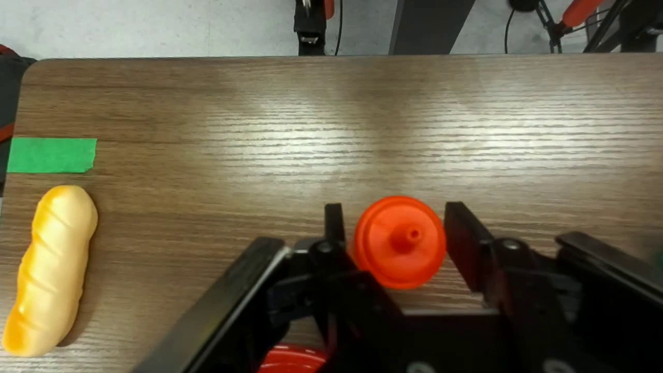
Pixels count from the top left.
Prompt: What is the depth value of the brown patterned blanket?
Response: I can't find the brown patterned blanket in this picture.

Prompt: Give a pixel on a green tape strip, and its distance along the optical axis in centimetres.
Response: (51, 155), 25.2 cm

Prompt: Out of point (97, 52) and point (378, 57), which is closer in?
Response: point (378, 57)

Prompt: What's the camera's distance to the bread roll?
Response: roughly 22.0 cm

